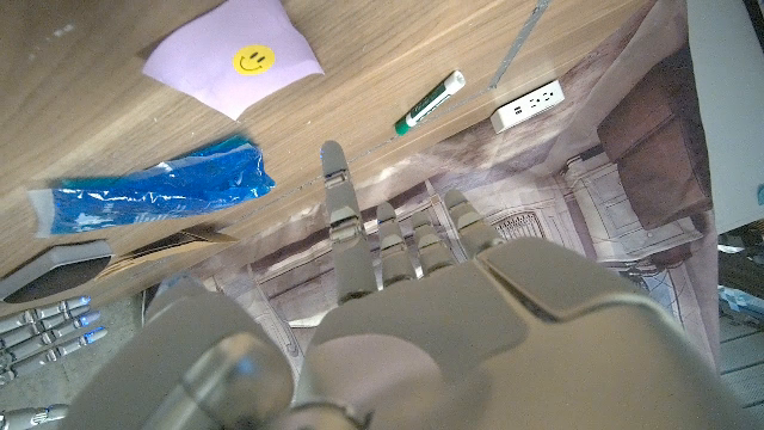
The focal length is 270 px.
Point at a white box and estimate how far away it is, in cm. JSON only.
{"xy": [525, 105], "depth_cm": 60.1}
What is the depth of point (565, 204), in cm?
64.4
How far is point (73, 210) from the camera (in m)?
0.206
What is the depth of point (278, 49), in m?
0.155
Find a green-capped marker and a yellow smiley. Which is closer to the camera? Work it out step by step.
Green-capped marker: pixel (430, 100), depth ≈ 33.4 cm
Yellow smiley: pixel (240, 55), depth ≈ 14.7 cm
Comparison: 14.7 < 33.4
Closer: yellow smiley
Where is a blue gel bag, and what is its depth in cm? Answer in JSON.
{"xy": [156, 192], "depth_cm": 22.7}
